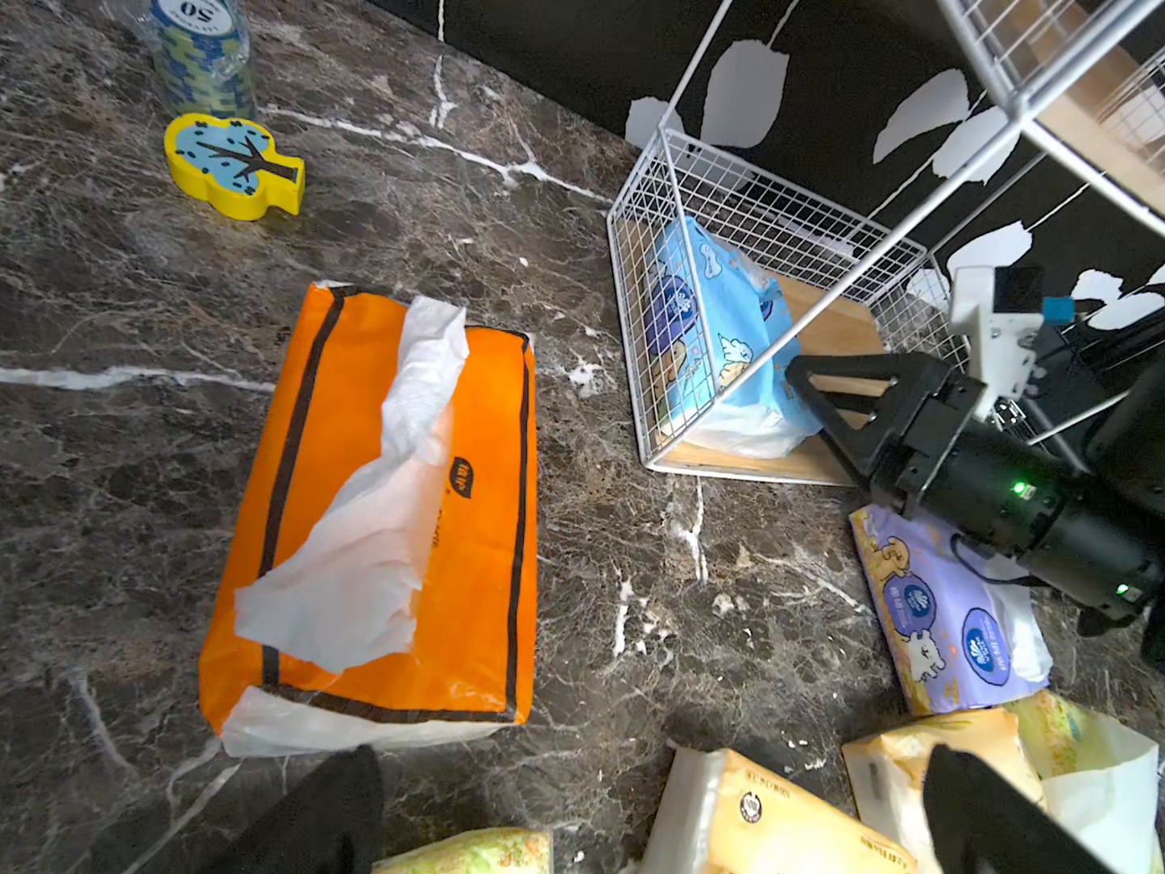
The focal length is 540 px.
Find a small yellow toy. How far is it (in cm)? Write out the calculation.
Pixel: (229, 169)
Endpoints: (228, 216), (239, 119)
Size in pixels = sqrt((239 - 228)^2 + (216 - 119)^2) = 98 px
Actual size ≈ 5.1 cm
Depth = focal length * actual size / size in pixels = 540 * 5.1 / 98 = 28.1 cm
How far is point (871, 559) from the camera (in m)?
0.399
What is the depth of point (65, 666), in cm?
18.5
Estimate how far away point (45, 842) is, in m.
0.168
